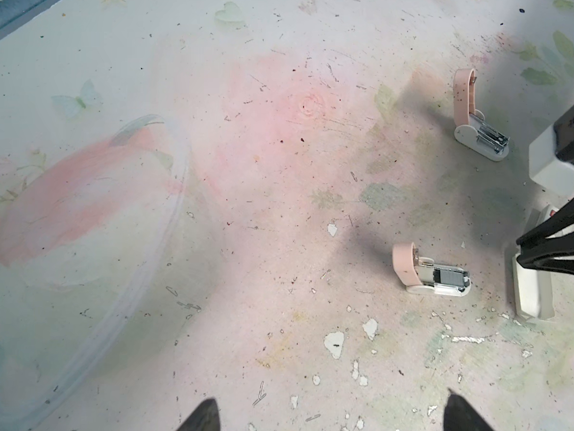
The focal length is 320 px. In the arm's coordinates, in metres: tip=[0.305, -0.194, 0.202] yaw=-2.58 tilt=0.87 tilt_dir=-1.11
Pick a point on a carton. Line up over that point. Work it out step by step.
Carton: at (530, 294)
Where the gripper would land: (298, 382)
Error right in the image ≈ 0.226 m
Error up in the image ≈ 0.073 m
Image right, in the arm's axes = (cos(yaw), sin(yaw)) = (cos(-2.58), sin(-2.58)) = (-0.846, -0.533)
Image up, in the arm's axes = (-sin(yaw), cos(yaw)) = (0.533, -0.846)
Move = error right × image right + error up × image up = 0.226 × (-0.846, -0.533) + 0.073 × (0.533, -0.846) = (-0.152, -0.182) m
New position = tip + move = (0.305, -0.194) + (-0.152, -0.182) = (0.153, -0.376) m
Length of the move = √((-0.152)² + (-0.182)²) = 0.237 m
Lined up before moving (within 0.02 m)? 0.237 ≥ 0.02, so no
